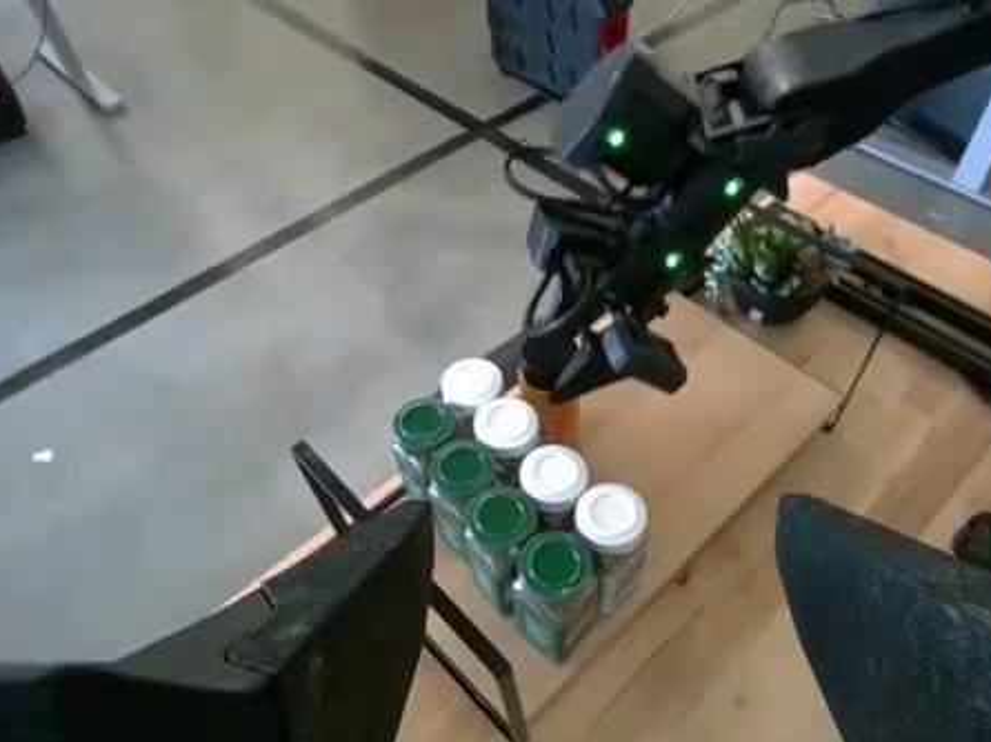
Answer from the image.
In this image, the white-topped jar at (612, 514) sits on the gripper's right.
The fingertips would come level with the white-topped jar at (612, 514) after a forward move of 30.6 cm.
